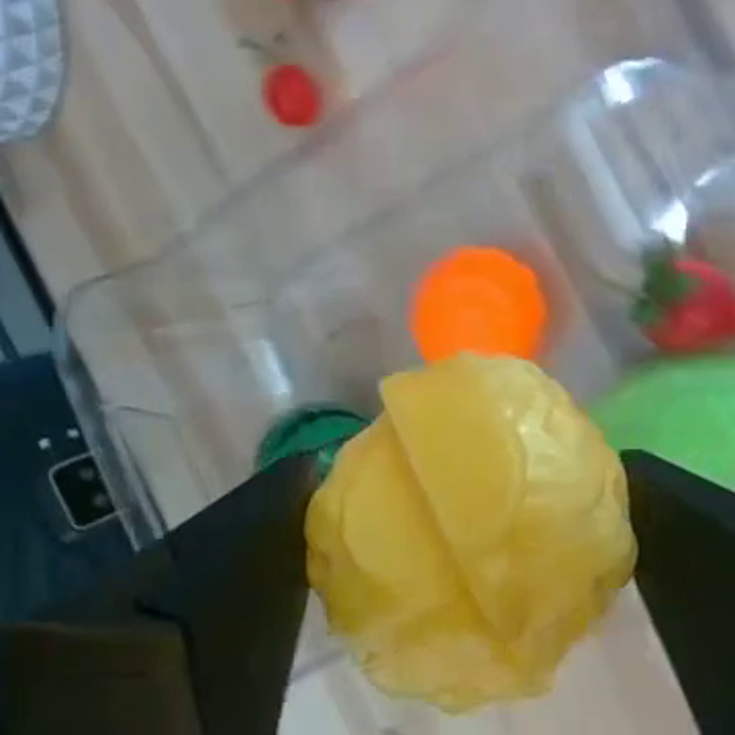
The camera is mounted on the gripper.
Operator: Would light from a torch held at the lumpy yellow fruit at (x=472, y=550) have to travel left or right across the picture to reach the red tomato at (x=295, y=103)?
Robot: Left
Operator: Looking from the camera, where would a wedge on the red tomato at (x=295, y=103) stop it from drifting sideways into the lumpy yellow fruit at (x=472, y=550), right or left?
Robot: Right
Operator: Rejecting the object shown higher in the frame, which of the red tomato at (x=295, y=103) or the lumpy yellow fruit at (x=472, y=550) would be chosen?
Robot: The lumpy yellow fruit
